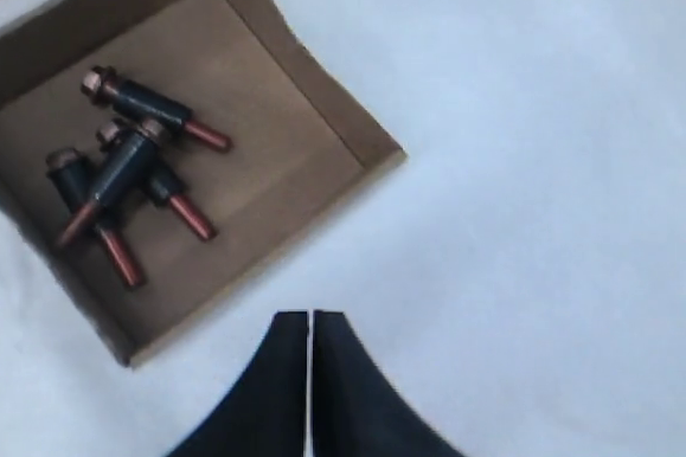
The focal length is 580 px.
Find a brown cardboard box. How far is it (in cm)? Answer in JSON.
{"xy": [181, 19], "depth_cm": 29.3}
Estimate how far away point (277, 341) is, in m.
0.100
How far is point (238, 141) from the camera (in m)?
0.289
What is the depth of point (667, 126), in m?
0.333
